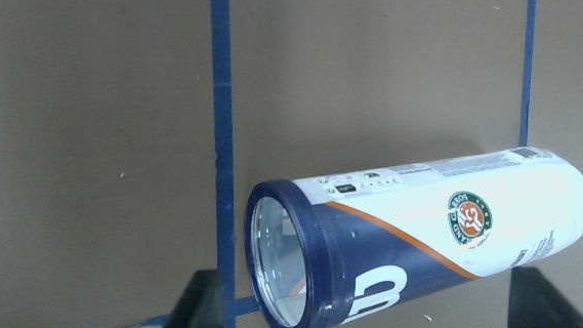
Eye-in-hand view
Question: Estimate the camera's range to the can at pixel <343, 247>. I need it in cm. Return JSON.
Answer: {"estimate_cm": 20.8}

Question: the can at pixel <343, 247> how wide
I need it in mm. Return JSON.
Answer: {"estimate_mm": 68}

